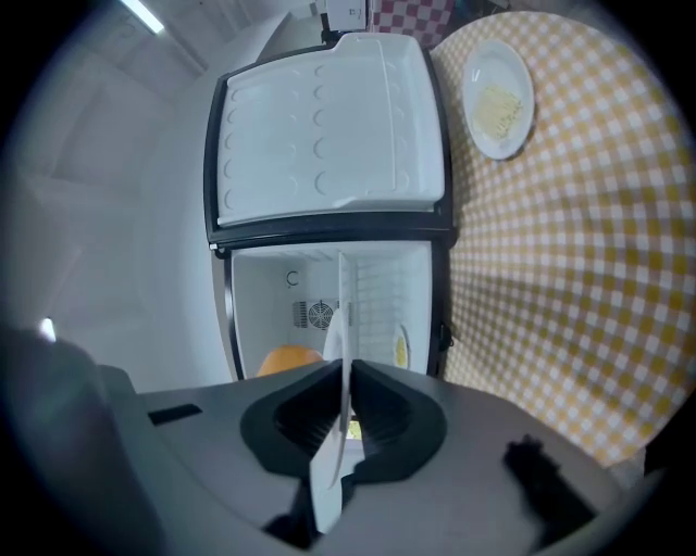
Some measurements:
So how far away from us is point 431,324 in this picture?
0.301 metres or so.
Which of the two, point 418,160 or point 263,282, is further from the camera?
Point 263,282 is farther.
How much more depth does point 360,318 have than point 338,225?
Close to 0.260 metres.
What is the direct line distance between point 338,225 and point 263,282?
That's roughly 0.277 metres.
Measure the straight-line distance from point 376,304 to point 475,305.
Just about 0.299 metres.
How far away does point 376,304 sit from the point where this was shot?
Estimated at 0.499 metres.
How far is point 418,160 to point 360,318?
About 0.433 metres, straight-line.
